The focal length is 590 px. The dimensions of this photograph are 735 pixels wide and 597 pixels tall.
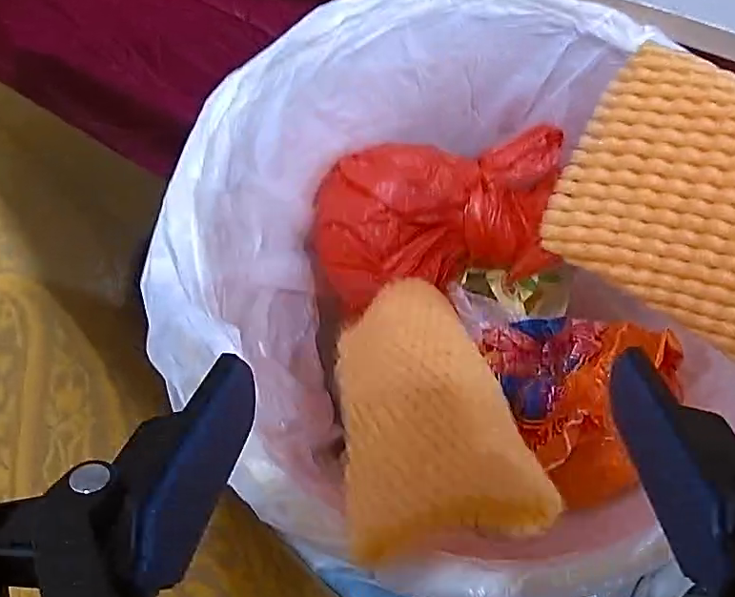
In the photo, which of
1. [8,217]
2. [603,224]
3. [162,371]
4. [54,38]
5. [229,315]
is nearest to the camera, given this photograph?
[603,224]

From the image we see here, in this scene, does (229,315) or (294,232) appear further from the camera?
(294,232)

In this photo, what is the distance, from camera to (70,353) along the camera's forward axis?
0.212 m

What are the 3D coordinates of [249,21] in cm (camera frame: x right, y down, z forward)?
(-10.6, -23.1, 45.3)

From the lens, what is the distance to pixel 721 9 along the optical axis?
0.728ft

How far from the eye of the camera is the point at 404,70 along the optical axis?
0.877 feet

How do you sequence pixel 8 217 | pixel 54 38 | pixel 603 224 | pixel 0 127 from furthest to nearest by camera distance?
pixel 54 38 > pixel 0 127 > pixel 8 217 > pixel 603 224

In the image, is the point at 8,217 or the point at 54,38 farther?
the point at 54,38

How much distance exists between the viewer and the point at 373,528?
0.156 metres

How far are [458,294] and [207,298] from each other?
0.172m

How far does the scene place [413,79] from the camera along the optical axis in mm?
274

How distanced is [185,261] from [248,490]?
0.077 m

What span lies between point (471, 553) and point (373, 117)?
209 millimetres

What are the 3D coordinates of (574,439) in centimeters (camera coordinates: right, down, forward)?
(8.5, 6.2, 23.2)

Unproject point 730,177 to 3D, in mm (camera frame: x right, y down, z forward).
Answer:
(90, -27, 123)

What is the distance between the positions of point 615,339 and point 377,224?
124mm

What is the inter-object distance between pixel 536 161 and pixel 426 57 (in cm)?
7.8

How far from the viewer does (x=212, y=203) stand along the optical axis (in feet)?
0.664

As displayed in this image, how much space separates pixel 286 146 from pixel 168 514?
0.668 feet

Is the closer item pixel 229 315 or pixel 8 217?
pixel 229 315

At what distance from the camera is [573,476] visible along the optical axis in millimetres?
230

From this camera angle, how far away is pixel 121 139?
28.22 inches

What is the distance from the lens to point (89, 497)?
74 millimetres
